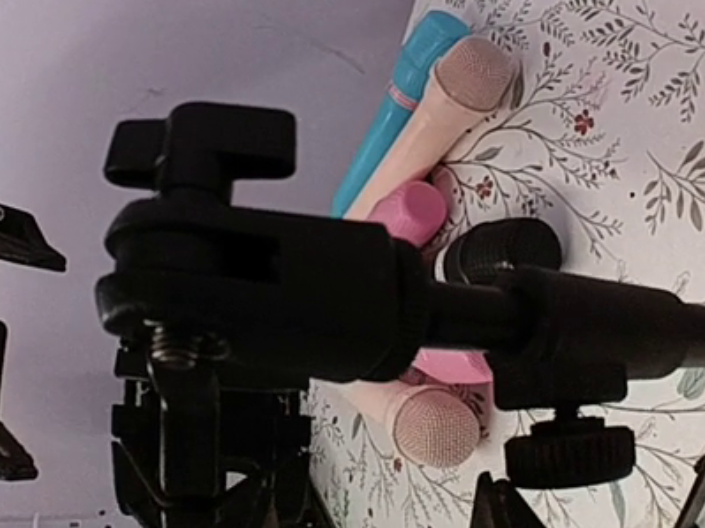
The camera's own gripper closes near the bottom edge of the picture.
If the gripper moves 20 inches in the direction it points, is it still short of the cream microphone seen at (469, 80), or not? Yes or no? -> No.
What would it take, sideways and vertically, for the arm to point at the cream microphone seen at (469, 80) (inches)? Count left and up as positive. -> -2.4, +0.1
